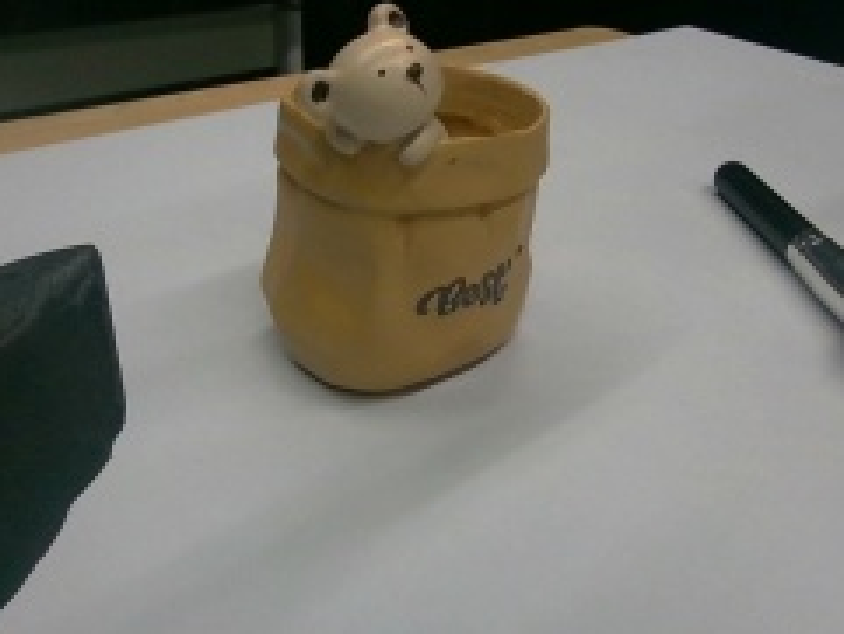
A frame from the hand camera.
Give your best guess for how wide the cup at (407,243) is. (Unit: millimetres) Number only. 73
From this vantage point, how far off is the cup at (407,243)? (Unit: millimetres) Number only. 201
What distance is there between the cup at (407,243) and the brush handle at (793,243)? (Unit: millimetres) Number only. 180
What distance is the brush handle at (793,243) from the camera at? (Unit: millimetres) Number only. 302
